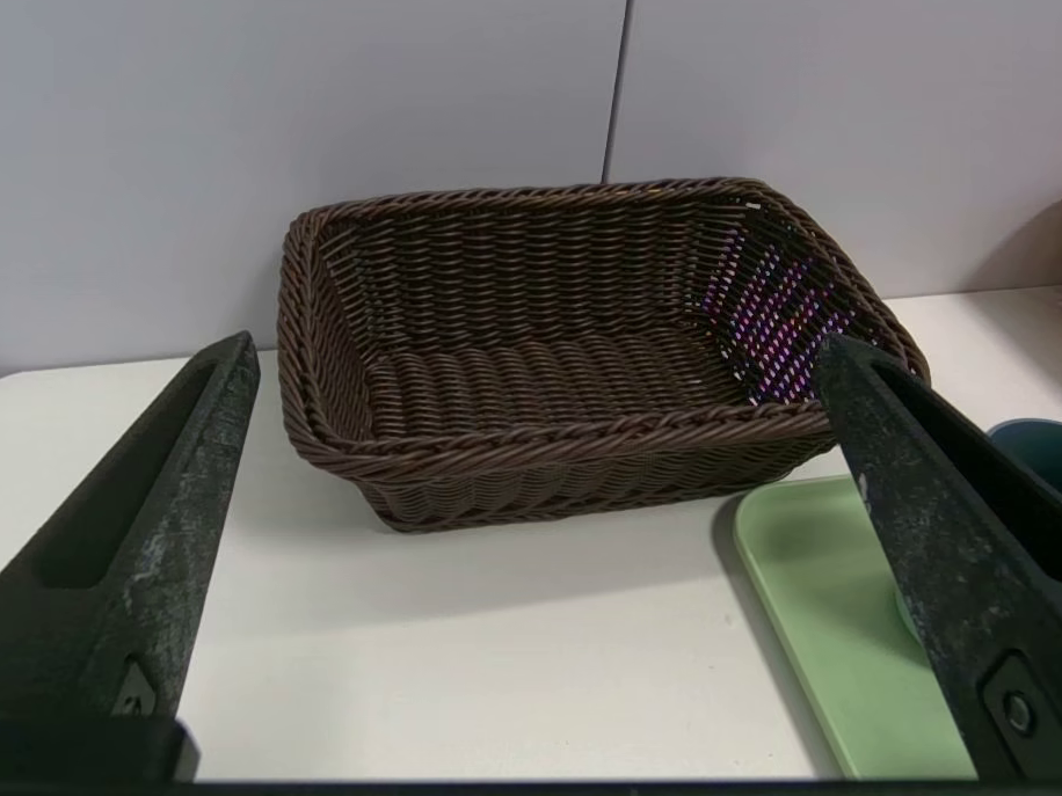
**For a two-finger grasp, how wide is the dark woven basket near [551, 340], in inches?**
7.3 in.

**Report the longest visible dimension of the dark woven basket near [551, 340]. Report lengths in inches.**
11.5 in.

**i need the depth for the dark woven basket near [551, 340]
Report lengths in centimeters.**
48.3 cm.

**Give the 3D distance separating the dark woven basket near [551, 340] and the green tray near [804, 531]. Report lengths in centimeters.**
18.6 cm.

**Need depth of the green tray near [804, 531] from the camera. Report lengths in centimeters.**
38.5 cm.

